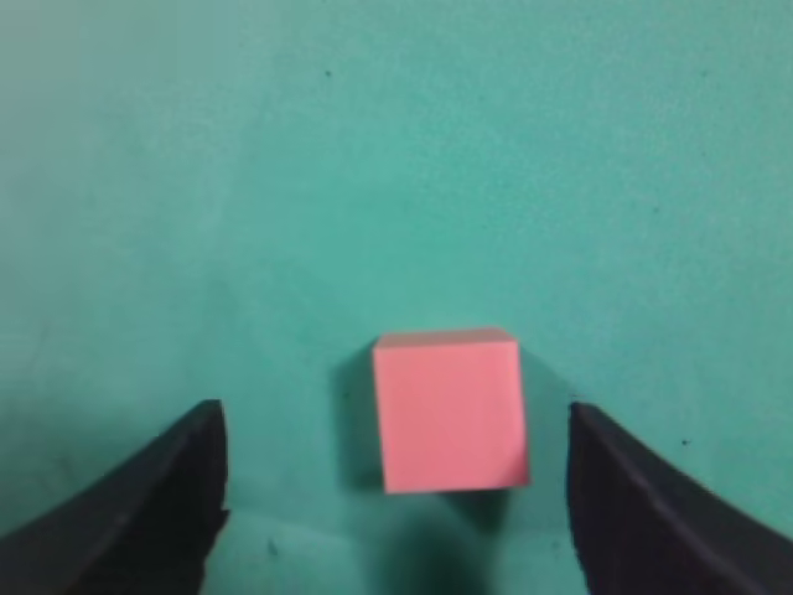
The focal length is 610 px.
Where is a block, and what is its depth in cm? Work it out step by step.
Position in the image: (449, 410)
Opposite edges: (377, 415), (525, 407)
Span in pixels = sqrt((525 - 377)^2 + (415 - 407)^2) = 148 px
Physical span ≈ 3.4 cm
Distance = focal length * physical span / span in pixels = 610 * 3.4 / 148 = 14.0 cm
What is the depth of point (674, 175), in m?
0.17
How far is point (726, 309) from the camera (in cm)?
16.6
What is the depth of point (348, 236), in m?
0.17
